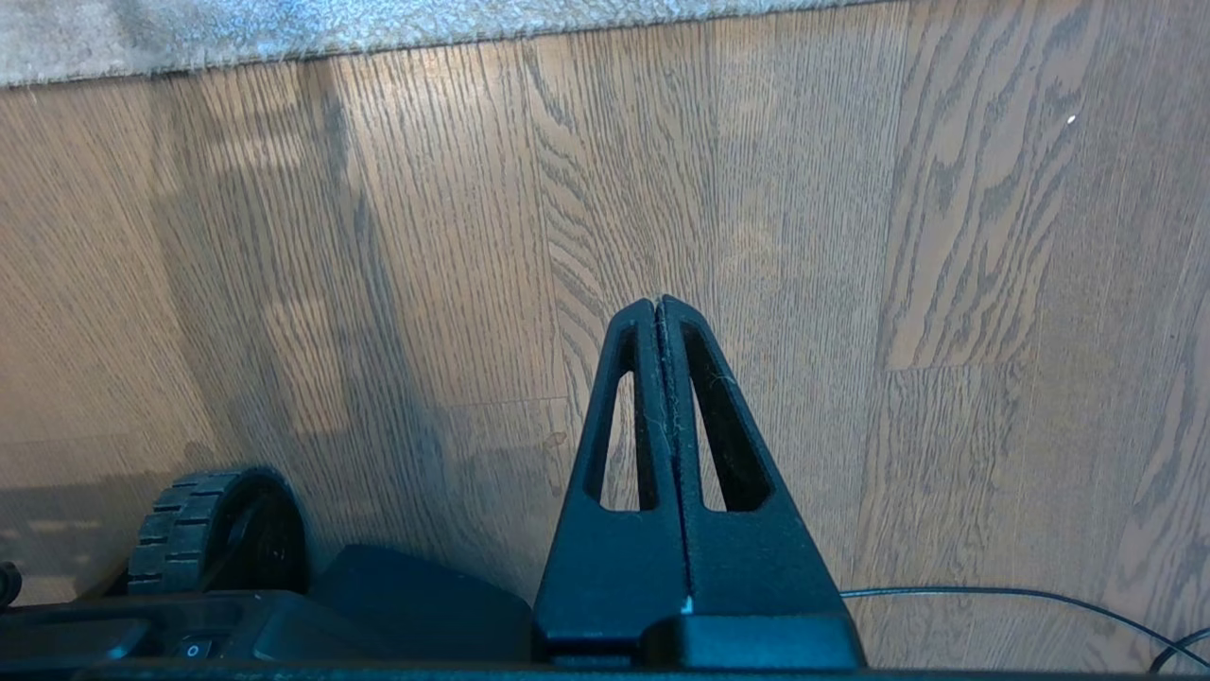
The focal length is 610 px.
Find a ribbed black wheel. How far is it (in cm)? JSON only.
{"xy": [220, 532], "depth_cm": 44.1}
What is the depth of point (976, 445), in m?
0.512
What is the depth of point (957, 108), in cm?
40.7
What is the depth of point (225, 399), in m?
0.505
